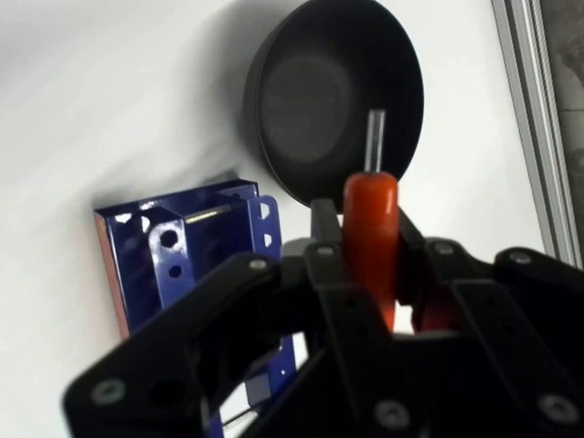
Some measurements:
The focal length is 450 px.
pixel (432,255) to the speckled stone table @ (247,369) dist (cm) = no speckled stone table visible
